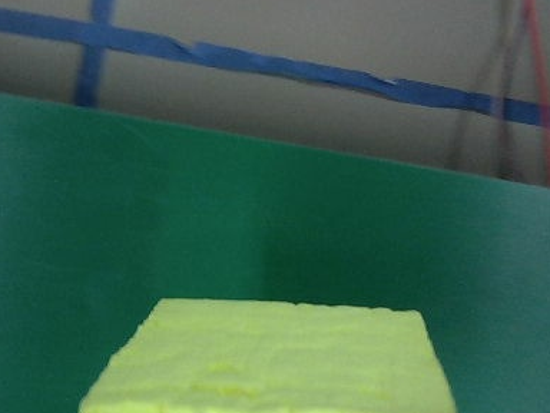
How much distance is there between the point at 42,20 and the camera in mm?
277

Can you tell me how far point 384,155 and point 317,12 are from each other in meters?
0.07

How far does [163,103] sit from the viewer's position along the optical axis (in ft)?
0.94

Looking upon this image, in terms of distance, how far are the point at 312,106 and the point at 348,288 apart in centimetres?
9.9

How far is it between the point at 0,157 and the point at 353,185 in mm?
117

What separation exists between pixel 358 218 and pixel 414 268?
26 mm

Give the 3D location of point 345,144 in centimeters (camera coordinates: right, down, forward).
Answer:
(3.1, -2.8, 30.1)

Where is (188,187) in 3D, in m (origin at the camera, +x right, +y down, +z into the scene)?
(-0.029, -0.006, 0.220)

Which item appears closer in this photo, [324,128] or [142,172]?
[142,172]

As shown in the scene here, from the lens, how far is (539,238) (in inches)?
9.47

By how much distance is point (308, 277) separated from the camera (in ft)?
0.75

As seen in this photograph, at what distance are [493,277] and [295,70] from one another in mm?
123

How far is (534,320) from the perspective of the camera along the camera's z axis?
0.24 meters

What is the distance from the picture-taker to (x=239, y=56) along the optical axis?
0.957 feet

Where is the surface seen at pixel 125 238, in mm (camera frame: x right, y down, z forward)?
(-50, 11, 217)

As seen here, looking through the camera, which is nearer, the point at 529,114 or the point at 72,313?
the point at 72,313

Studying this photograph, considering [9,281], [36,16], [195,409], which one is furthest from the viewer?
[36,16]

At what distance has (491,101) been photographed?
1.025 ft

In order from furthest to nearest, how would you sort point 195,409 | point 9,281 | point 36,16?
point 36,16 > point 9,281 > point 195,409

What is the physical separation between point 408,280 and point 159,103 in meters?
0.13

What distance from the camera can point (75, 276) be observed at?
0.703 ft

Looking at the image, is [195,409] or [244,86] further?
[244,86]

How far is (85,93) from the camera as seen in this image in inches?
11.06
